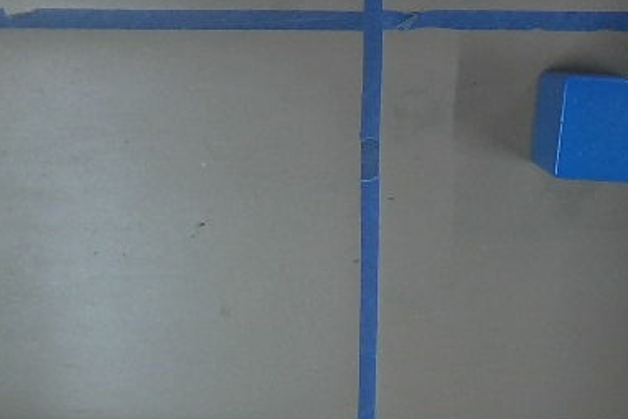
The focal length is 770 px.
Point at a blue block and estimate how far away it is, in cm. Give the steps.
Position in the image: (597, 126)
Edges: (592, 179), (602, 75)
Apparent size = sqrt((602 - 592)^2 + (179 - 75)^2) = 104 px
Real size ≈ 5.0 cm
Distance = focal length * real size / apparent size = 770 * 5.0 / 104 = 37.0 cm
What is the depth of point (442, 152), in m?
0.421
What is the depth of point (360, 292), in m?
0.440
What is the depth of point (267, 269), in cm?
43.6
